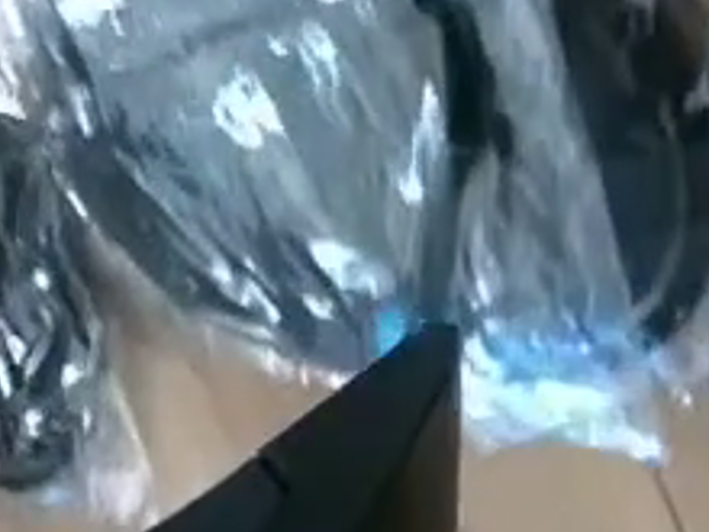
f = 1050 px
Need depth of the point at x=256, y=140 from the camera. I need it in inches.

6.9 inches

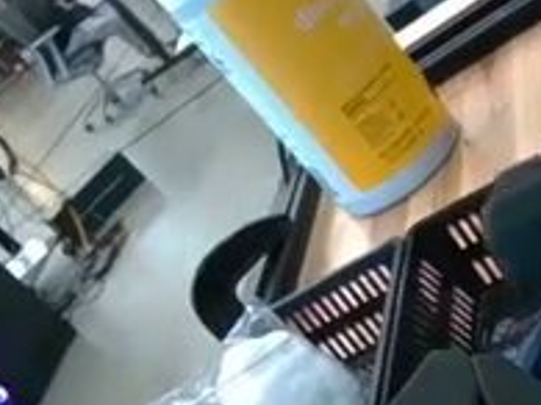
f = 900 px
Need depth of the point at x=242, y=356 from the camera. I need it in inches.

18.5 inches

